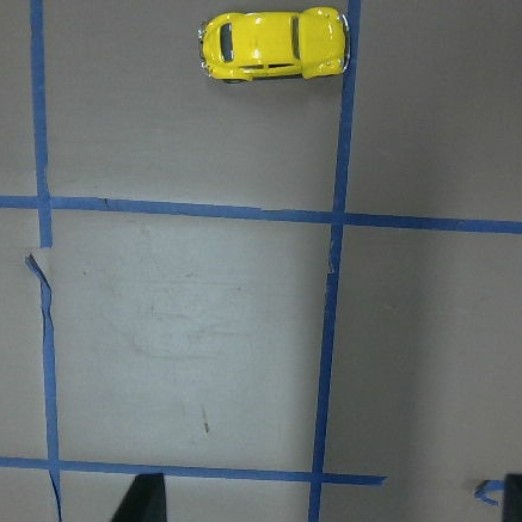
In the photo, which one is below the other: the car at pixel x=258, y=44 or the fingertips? the fingertips
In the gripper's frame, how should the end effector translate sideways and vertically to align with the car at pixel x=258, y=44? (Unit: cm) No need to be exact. 4 cm to the left, 21 cm up
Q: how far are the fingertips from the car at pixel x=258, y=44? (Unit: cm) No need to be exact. approx. 34 cm
